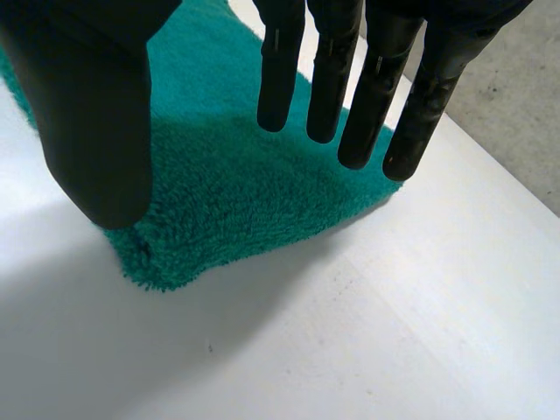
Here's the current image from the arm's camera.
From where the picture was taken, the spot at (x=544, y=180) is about 57.4 cm away.
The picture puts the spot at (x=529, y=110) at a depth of 55.9 cm.
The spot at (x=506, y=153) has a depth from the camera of 59.5 cm.
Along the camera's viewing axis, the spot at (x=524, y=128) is 56.9 cm out.
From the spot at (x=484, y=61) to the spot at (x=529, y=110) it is 11.0 cm.
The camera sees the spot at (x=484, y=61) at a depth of 57.5 cm.
